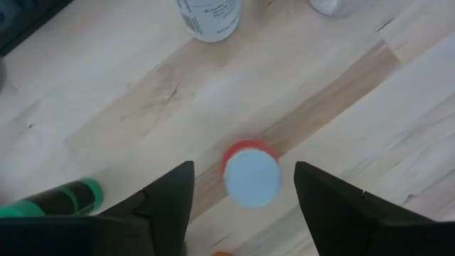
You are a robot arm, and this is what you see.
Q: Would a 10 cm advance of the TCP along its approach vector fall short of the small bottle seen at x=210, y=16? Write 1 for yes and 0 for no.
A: 0
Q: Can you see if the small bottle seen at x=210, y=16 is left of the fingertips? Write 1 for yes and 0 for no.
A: 1
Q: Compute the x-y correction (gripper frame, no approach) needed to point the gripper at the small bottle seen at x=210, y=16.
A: 2.3 cm left, 7.5 cm up
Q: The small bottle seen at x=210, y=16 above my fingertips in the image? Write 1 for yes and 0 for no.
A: 1
